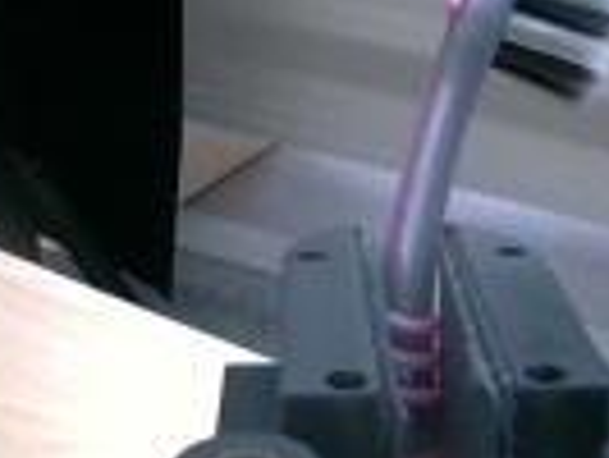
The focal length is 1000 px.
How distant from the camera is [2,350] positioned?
53.3 centimetres

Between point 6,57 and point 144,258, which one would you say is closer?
point 6,57

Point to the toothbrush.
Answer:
(487, 2)

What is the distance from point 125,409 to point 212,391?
0.04 m

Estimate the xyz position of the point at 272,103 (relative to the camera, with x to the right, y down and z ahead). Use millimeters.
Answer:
(-58, -228, 1820)

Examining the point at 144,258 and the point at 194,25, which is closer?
the point at 144,258

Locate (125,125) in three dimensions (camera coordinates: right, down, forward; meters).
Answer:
(-0.274, -0.158, 1.537)

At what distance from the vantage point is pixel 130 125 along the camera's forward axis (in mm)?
1536

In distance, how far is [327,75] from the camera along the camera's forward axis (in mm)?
1731

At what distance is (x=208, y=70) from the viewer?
186.7 centimetres

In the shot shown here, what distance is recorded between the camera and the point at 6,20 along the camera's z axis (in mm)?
1440

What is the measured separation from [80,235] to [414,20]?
2.062 ft

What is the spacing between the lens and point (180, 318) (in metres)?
1.81

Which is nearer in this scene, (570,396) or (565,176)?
(570,396)

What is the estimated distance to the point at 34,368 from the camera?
519mm

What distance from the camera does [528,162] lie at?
1592mm

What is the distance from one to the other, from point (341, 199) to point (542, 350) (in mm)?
2116
